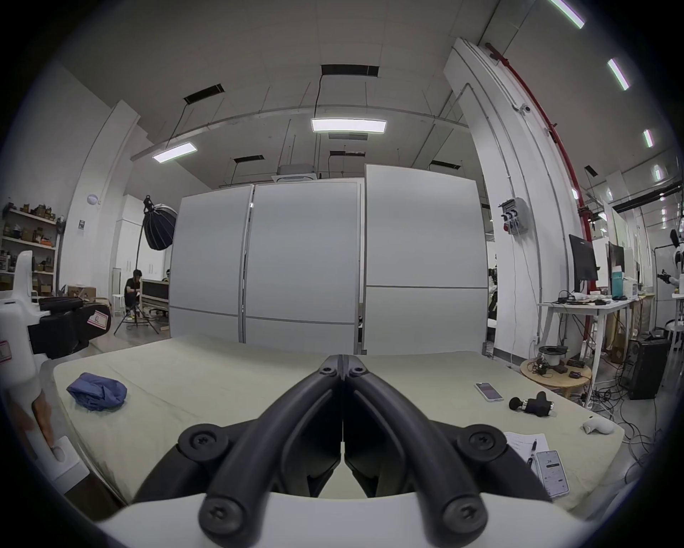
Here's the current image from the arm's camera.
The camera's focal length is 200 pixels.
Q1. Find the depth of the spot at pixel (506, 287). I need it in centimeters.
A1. 195.7 cm

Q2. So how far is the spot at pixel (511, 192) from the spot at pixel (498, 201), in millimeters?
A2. 266 mm

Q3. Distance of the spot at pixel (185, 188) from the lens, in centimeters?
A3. 638.8 cm

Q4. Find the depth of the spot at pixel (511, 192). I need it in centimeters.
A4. 176.1 cm

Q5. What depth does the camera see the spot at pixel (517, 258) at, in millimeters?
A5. 1751 mm

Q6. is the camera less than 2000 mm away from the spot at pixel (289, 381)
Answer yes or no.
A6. yes

